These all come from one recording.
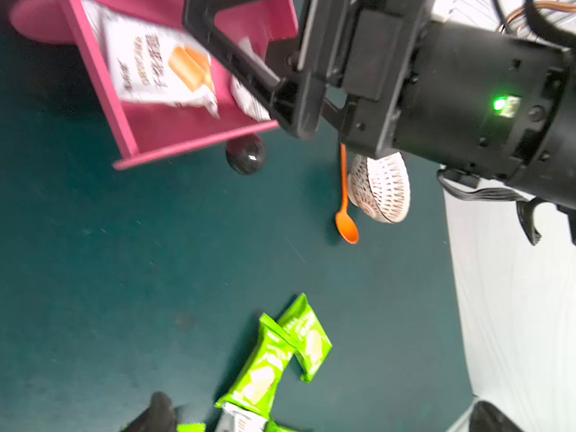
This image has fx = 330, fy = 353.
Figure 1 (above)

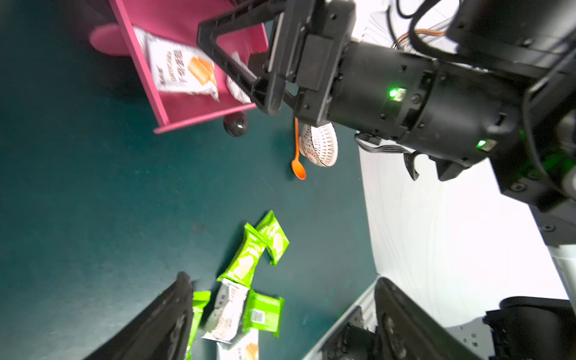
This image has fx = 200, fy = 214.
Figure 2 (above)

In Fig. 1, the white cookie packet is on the left.
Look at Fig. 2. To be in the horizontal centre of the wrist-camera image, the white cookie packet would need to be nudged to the right.
